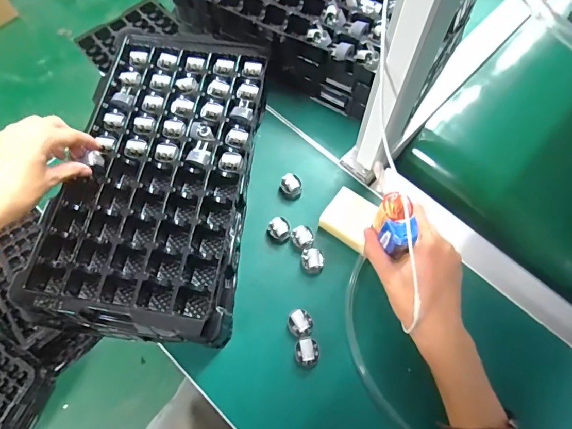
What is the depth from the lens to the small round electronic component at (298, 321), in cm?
42.3
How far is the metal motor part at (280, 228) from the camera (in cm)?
46.2
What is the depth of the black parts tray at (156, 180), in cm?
46.7
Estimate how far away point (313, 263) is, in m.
0.438
